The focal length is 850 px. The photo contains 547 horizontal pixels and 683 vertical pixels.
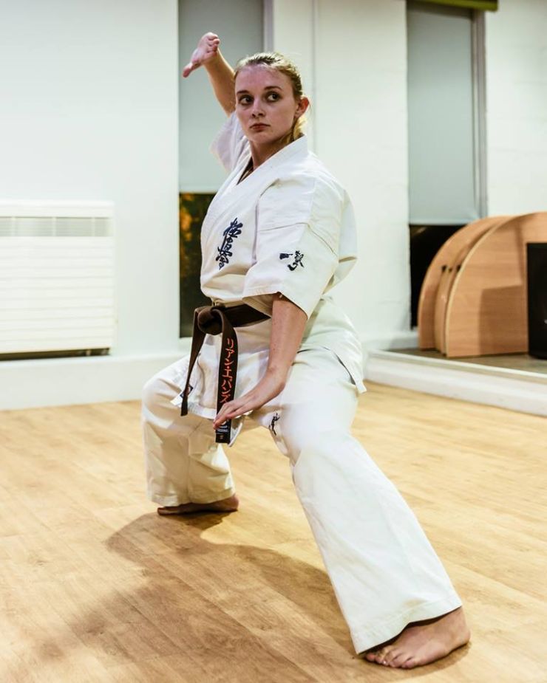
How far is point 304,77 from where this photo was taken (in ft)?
16.1

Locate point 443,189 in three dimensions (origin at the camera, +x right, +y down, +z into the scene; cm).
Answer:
(108, -97, 538)

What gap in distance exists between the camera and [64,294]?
4.20 meters

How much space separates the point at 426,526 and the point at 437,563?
27.6 inches

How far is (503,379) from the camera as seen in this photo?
4.08 m

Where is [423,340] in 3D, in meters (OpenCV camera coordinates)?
(0.89, 0.00, 5.00)

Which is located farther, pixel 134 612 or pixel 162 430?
pixel 162 430

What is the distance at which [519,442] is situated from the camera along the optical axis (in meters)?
3.28

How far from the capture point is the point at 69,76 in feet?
14.0

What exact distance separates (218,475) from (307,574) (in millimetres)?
505

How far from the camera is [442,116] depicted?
5379 millimetres

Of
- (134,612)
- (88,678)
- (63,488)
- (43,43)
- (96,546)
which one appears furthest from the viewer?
(43,43)

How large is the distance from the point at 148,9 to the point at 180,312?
1.61 metres

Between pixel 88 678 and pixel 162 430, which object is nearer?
pixel 88 678

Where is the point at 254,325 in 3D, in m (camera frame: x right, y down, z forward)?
(-0.04, -0.04, 1.89)

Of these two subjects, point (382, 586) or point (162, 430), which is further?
point (162, 430)

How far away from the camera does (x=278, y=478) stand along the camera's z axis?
2.77m

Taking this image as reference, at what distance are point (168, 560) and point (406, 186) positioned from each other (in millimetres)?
3677

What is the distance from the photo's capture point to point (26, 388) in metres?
4.15

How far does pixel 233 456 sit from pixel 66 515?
825 mm

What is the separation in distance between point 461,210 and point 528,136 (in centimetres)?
68

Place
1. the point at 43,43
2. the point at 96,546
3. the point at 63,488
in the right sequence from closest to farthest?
1. the point at 96,546
2. the point at 63,488
3. the point at 43,43

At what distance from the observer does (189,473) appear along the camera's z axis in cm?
231
